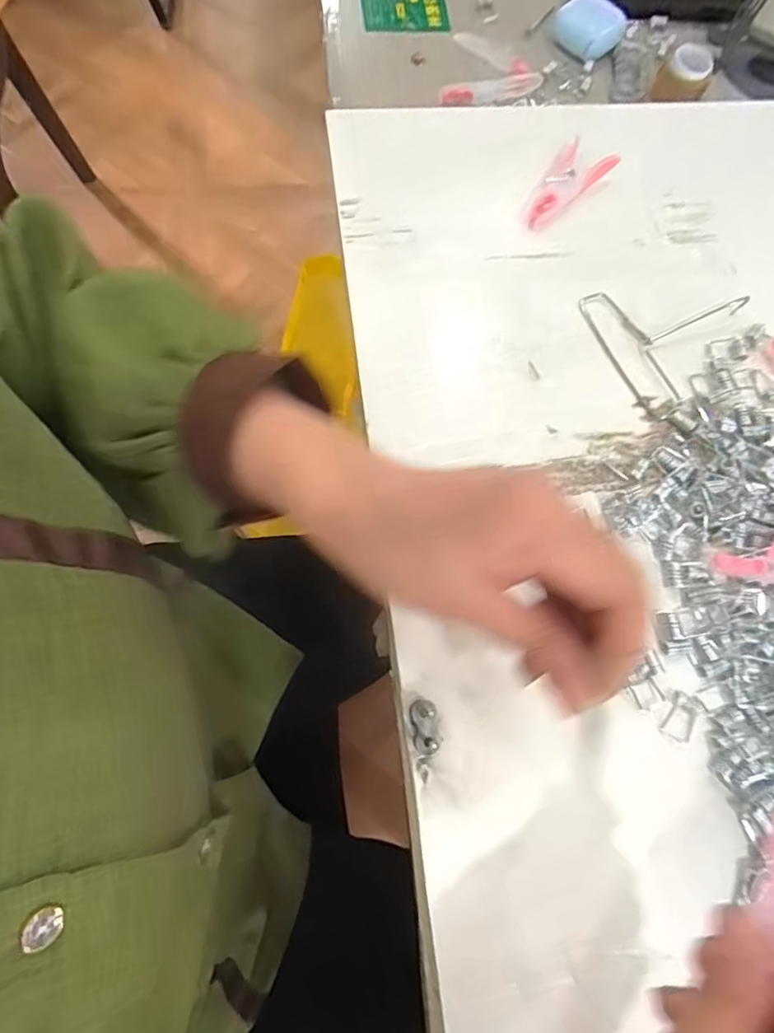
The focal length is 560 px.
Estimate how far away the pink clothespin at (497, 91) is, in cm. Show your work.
Edges: (439, 100), (542, 83)
True size ≈ 7.9 cm
Apparent size = √((542 - 439)² + (100 - 83)²) = 104 px
Depth = focal length · true size / apparent size = 560 · 7.9 / 104 = 42.5 cm
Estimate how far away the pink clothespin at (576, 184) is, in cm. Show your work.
Edges: (529, 230), (612, 154)
True size ≈ 7.3 cm
Apparent size = √((612 - 529)² + (230 - 154)²) = 113 px
Depth = focal length · true size / apparent size = 560 · 7.3 / 113 = 36.2 cm
